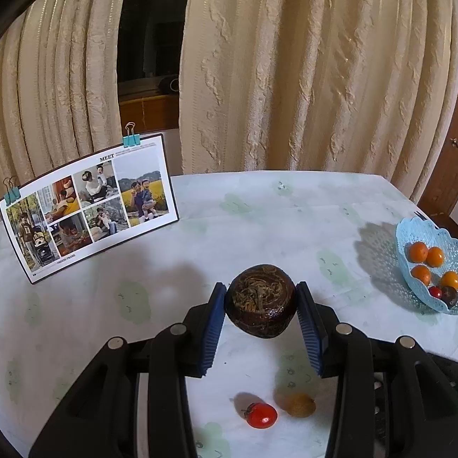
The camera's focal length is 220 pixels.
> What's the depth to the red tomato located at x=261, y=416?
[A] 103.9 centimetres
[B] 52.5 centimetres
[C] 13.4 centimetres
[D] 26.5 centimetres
[C] 13.4 centimetres
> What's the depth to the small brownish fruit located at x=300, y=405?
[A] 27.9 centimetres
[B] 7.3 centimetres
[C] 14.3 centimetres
[C] 14.3 centimetres
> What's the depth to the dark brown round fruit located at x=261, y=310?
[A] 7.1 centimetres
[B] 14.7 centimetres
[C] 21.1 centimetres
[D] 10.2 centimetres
[D] 10.2 centimetres
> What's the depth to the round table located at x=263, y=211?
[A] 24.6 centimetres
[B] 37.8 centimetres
[B] 37.8 centimetres
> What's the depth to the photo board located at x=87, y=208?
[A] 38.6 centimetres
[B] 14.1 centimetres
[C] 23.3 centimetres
[C] 23.3 centimetres
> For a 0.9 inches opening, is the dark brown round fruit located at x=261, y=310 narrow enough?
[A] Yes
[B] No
[B] No
